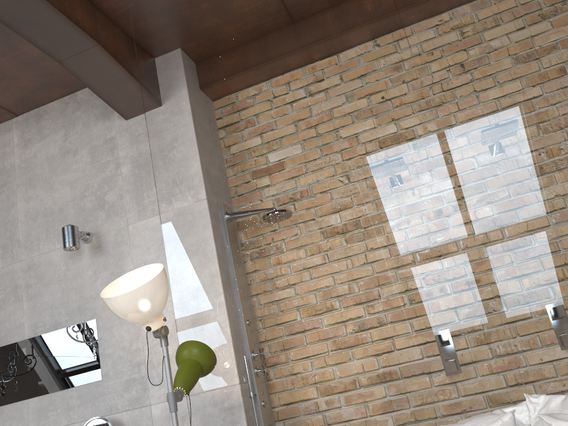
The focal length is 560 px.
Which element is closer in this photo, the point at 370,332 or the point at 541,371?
the point at 541,371

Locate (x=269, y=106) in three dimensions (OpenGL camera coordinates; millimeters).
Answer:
(-71, 526, -2792)

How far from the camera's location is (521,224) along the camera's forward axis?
7.45 ft

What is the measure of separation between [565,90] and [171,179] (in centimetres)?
186

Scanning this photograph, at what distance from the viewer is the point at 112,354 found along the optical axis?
11.4 feet

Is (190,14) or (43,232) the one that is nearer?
(190,14)

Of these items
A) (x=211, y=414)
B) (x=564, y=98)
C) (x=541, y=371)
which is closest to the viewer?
(x=541, y=371)

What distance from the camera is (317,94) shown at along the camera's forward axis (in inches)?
107

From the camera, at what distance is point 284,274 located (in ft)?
8.38

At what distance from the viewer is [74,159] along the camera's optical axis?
395 centimetres

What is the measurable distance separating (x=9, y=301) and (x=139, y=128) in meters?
1.46

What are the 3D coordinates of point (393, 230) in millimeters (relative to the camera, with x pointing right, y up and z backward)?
(474, -77, -2437)

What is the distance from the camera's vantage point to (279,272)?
2.56 metres

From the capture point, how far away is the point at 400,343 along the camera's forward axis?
2313 mm

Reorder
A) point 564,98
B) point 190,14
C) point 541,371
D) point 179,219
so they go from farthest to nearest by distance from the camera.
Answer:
point 190,14 → point 179,219 → point 564,98 → point 541,371

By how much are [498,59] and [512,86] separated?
0.47ft

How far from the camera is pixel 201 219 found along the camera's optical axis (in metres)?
2.76

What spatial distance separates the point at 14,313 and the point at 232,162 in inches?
81.3

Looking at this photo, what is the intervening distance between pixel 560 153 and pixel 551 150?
4 centimetres

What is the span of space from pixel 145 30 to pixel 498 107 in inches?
77.1

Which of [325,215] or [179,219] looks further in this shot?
[179,219]

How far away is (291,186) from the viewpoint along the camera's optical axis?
2.65 meters

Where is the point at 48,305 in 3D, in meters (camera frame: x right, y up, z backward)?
(-1.55, -0.61, -3.71)
